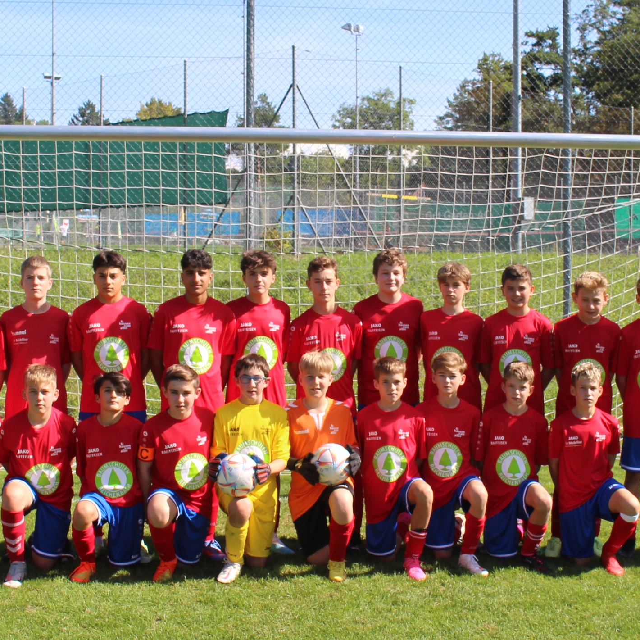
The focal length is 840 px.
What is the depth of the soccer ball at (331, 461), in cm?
383.6
